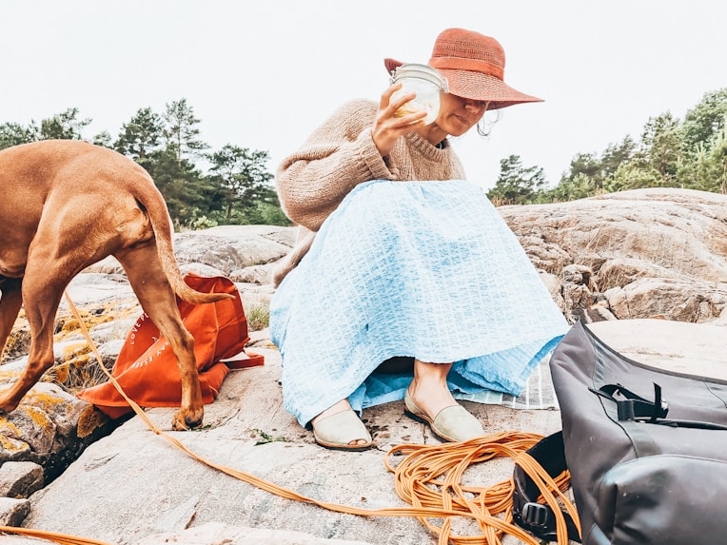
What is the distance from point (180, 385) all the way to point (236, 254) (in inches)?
269

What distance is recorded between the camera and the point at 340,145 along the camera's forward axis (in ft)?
8.30

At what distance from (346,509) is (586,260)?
4.61 meters

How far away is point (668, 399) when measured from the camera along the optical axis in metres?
1.45

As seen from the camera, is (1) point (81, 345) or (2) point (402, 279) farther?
(1) point (81, 345)

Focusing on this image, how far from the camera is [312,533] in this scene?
1508 mm

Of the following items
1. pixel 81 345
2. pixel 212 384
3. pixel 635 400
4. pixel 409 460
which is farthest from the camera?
pixel 81 345

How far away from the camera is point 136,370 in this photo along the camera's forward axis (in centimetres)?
267

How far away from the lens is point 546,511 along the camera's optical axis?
135cm

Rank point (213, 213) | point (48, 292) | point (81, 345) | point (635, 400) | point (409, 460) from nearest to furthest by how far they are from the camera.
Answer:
point (635, 400) → point (409, 460) → point (48, 292) → point (81, 345) → point (213, 213)

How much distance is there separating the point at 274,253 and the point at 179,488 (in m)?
8.50

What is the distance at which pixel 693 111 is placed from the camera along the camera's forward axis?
35.3m

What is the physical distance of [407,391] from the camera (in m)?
2.25

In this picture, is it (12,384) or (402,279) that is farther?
(12,384)

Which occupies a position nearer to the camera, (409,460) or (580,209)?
(409,460)

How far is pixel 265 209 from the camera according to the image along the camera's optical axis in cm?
1843

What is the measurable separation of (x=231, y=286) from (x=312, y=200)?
66 cm

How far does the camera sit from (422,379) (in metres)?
2.15

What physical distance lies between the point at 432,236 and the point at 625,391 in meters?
1.01

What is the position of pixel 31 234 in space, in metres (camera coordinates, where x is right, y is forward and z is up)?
(-1.56, 2.55, 0.18)

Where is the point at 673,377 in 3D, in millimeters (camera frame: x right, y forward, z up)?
(848, 1567, -285)

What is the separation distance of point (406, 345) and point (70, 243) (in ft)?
4.78

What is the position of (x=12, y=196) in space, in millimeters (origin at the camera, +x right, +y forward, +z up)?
(-1624, 2506, 353)
